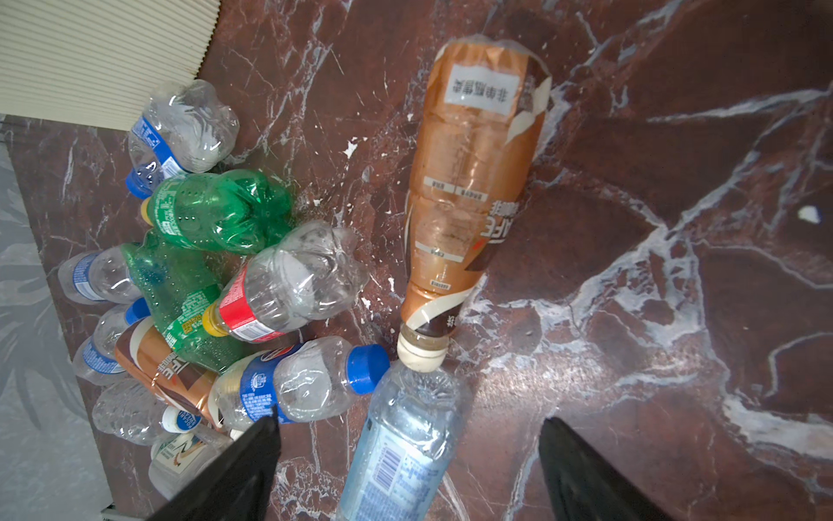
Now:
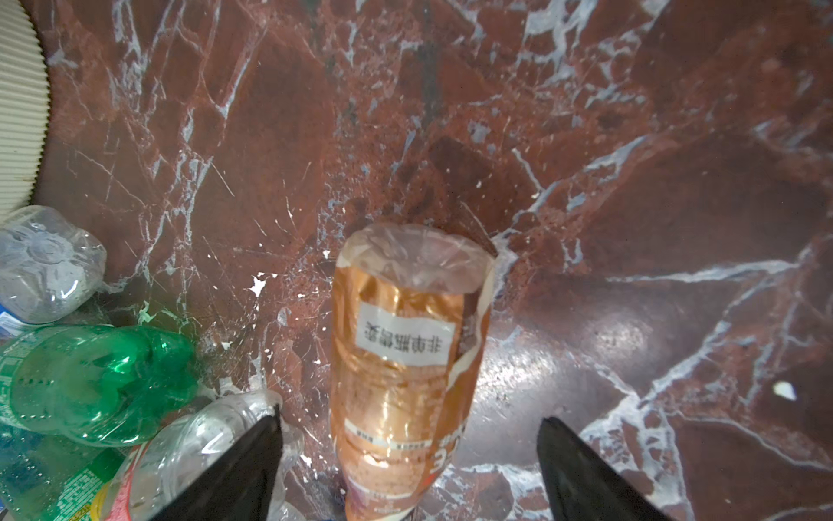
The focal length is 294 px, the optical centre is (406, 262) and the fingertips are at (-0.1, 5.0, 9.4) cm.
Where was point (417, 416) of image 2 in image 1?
[481, 162]
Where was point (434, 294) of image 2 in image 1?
[507, 50]
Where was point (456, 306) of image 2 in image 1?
[521, 64]
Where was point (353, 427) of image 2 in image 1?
[430, 180]
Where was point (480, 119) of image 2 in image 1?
out of view
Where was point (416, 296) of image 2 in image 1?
[494, 51]
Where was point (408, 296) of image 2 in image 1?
[488, 51]
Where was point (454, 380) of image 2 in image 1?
[511, 138]
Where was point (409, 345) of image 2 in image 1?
[484, 92]
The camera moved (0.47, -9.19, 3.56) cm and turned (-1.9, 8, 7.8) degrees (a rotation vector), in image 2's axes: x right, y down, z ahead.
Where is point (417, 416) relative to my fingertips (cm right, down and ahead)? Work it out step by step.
In image 1: (481, 162)
Lens distortion: small
With the camera's turn undone = (481, 162) rotated by (1.9, -8, -7.8) degrees = (425, 147)
Disparity in y = 147 - 416 = -269 px
Pixels from centre = 147 - 262 = -115 px
Depth = (focal length · move down - pixels from centre · move ahead) / disparity = (294 · (-9.19) - (-115) · 3.56) / (-269) = (-2701.86 - (-409.4)) / (-269) = -2292.46 / (-269) = 8.5 cm
Right of the camera ≈ 0.3 cm
Down from the camera ≈ 4.2 cm
From the fingertips = (right, down, depth) - fingertips = (0.3, 4.2, 8.5) - (-0.1, 5.0, 9.4) = (0.4, -0.8, -0.9) cm
Is that point where the fingertips would close? maybe
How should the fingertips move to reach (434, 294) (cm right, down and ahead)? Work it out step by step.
In image 1: (507, 50)
Lens distortion: small
With the camera's turn undone = (507, 50) rotated by (1.9, -8, -7.8) degrees = (435, 33)
Disparity in y = 33 - 294 = -261 px
Pixels from centre = 33 - 262 = -229 px
Depth = (focal length · move down - pixels from centre · move ahead) / disparity = (294 · (-9.19) - (-229) · 3.56) / (-261) = (-2701.86 - (-815.24)) / (-261) = -1886.62 / (-261) = 7.2 cm
Right of the camera = (x - centre x) · depth / focal length = (434 - 406) · 7.2 / 294 = 0.7 cm
Down from the camera = (y - centre y) · depth / focal length = (294 - 262) · 7.2 / 294 = 0.8 cm
From the fingertips = (right, down, depth) - fingertips = (0.7, 0.8, 7.2) - (-0.1, 5.0, 9.4) = (0.8, -4.2, -2.2) cm
Is that point where the fingertips would close? no
